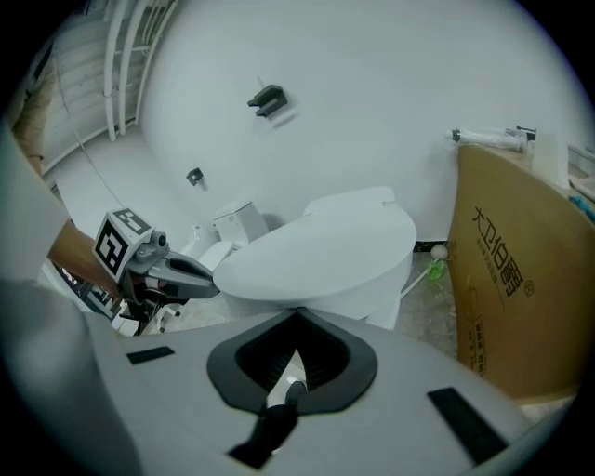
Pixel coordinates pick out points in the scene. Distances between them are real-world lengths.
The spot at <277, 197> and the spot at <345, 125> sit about 64 cm from each other.
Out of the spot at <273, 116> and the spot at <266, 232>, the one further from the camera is the spot at <266, 232>.
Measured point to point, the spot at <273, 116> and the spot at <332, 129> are 33 cm apart.
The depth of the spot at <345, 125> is 52 cm.
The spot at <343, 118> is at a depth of 50 cm.
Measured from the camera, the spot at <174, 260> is 18 cm away.
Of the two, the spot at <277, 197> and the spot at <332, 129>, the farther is the spot at <277, 197>.
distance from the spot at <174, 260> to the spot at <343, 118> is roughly 78 cm
